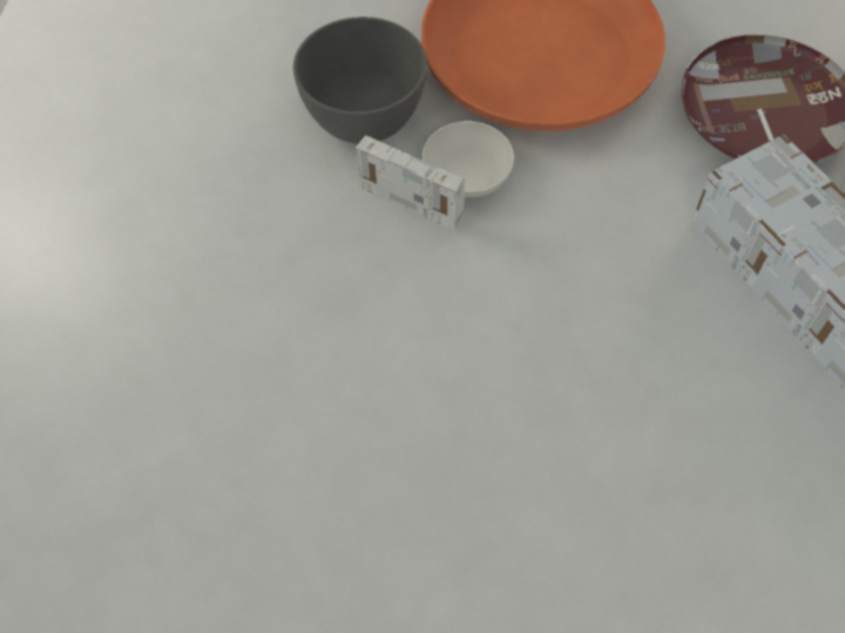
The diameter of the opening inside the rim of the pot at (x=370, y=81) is 11.7 cm.
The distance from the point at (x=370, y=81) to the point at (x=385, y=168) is 15.3 cm.
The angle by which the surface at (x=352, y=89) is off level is 0 deg.
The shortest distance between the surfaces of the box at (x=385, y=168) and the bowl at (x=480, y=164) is 0.7 cm.
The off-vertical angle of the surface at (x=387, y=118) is 8 deg.
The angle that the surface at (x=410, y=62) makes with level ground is 76 deg.
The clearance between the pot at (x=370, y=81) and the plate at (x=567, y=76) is 1.0 cm.
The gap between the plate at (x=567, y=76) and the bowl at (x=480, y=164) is 0.8 cm.
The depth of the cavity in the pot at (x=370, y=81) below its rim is 5.4 cm.
